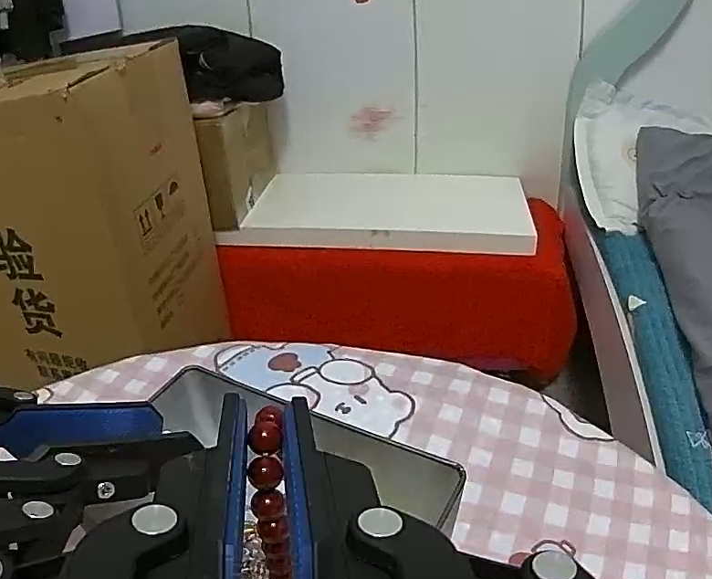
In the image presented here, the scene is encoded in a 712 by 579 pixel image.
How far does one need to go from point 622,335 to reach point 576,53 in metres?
0.69

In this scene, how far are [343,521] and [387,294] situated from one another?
3.553 ft

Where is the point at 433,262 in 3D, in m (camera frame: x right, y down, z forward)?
(0.154, -0.053, 1.122)

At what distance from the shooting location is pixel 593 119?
3.845ft

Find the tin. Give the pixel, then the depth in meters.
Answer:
[408, 472], 0.227 meters

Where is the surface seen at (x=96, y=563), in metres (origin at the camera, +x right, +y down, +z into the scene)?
(-0.033, 0.038, 0.064)

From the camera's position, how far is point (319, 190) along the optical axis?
1.33m

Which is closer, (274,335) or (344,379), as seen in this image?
(344,379)

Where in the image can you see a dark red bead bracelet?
(266, 472)

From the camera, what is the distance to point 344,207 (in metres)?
1.24

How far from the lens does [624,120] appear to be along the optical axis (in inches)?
44.80

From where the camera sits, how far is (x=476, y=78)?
1.24m

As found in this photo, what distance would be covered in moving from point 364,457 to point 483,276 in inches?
36.11

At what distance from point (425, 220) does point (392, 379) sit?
867 millimetres

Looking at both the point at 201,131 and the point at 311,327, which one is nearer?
the point at 201,131

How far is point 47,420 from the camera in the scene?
0.15m

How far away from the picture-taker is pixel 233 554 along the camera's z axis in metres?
0.07

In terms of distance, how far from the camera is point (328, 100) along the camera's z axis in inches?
51.86

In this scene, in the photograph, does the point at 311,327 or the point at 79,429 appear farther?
the point at 311,327
